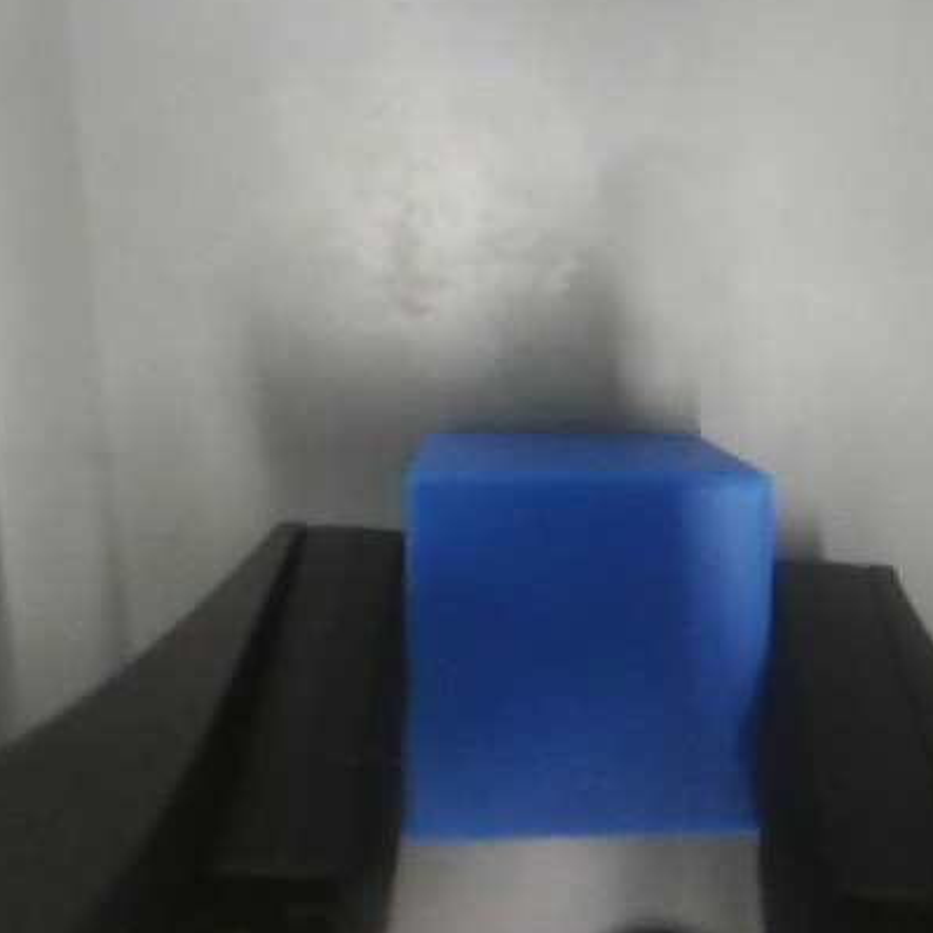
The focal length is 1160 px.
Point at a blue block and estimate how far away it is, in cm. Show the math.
Location: (584, 568)
Opposite edges: (410, 635), (768, 639)
Size in the image = sqrt((768 - 410)**2 + (639 - 635)**2) = 358 px
True size ~ 3.2 cm
Distance from the camera = focal length * true size / size in the image = 1160 * 3.2 / 358 = 10.4 cm
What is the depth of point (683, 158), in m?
0.145
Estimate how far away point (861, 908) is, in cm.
7.4
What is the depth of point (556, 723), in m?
0.106
